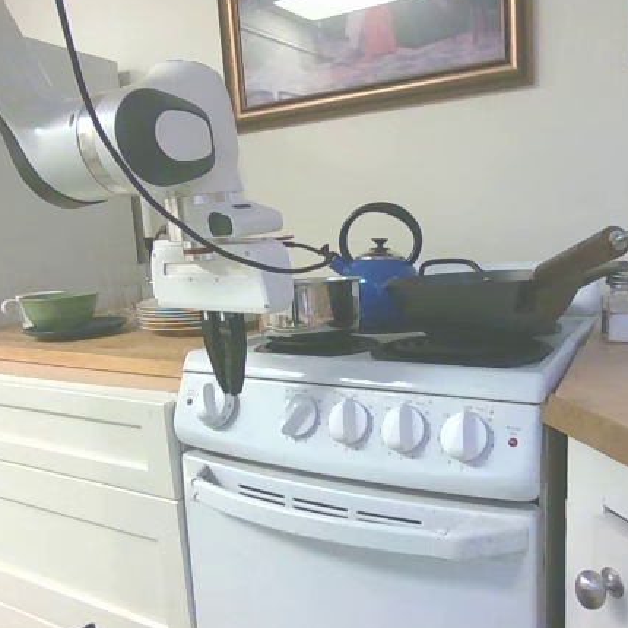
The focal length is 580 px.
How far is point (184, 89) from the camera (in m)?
0.553
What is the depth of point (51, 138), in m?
0.516
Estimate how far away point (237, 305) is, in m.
0.602
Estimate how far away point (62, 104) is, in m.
0.538
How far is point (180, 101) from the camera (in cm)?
52.4
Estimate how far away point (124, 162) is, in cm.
49.2
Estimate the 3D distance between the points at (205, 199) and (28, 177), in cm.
16.0
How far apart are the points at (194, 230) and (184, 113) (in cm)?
11.6
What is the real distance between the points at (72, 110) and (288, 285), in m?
0.249
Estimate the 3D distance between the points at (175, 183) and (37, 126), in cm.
13.4
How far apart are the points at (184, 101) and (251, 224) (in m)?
0.126
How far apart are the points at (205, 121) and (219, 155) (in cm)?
4.5
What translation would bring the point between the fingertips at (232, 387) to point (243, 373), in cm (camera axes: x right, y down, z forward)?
1.2, -1.7, -0.3
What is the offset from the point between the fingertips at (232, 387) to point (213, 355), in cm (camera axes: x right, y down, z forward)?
-1.9, -3.8, -1.0
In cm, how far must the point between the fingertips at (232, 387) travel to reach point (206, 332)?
7.0
